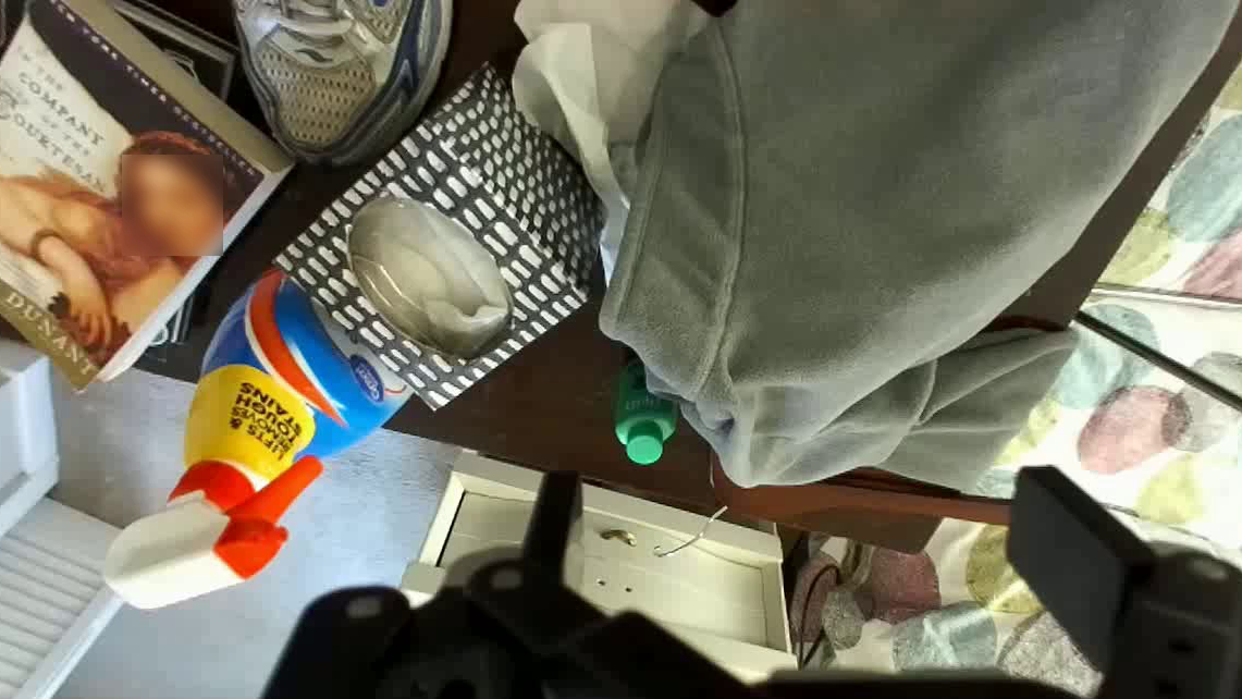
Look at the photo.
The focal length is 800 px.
In this image, is the black-and-white patterned container narrower than 70 mm? Answer: no
How far from the camera would you say the black-and-white patterned container is? Answer: 373 mm
